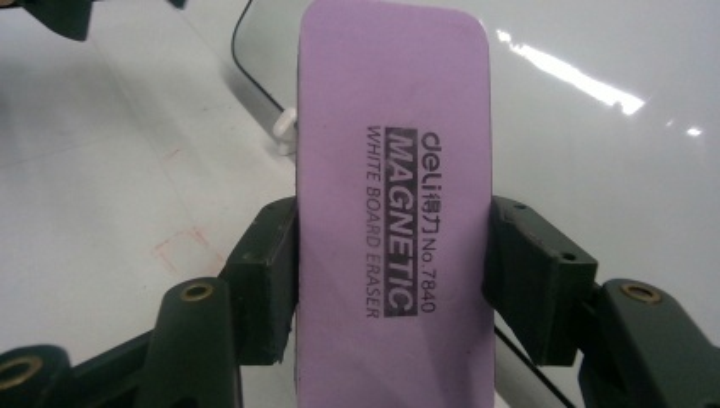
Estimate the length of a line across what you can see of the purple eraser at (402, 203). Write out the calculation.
Actual size ≈ 4.8 cm
Edge pixels: (299, 203), (488, 203)
Size in pixels = 488 - 299 = 189 px
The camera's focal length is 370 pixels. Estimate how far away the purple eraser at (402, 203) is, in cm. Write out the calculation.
Distance from the camera = focal length × actual size / size in pixels = 370 × 4.8 / 189 = 9.4 cm
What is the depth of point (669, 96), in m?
0.144
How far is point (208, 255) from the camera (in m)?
0.213
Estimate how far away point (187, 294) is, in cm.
6.8
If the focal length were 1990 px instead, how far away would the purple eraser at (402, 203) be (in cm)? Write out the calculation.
Distance from the camera = focal length × actual size / size in pixels = 1990 × 4.8 / 189 = 50.5 cm
